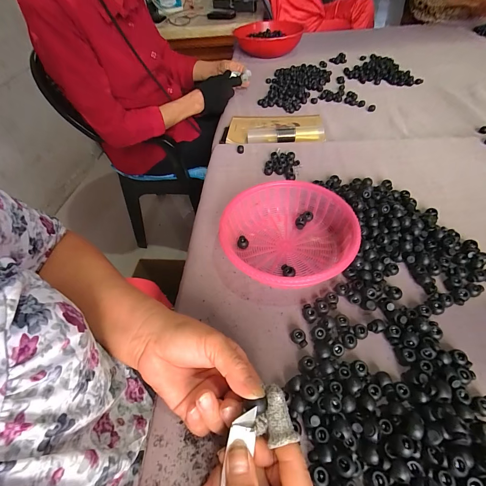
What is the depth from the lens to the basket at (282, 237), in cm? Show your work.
Opposite edges: (218, 234), (360, 234)
Physical size across the line of sight ≈ 18.8 cm
Size in the image = 360 - 218 = 142 px
Focal length ≈ 280 px
Distance = focal length * physical size / size in the image = 280 * 18.8 / 142 = 37.1 cm
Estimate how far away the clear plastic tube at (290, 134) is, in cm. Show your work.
Opposite edges: (247, 136), (324, 133)
Physical size across the line of sight ≈ 15.5 cm
Size in the image = sqrt((324 - 247)^2 + (136 - 133)^2) = 77 px
Distance = focal length * physical size / size in the image = 280 * 15.5 / 77 = 56.4 cm
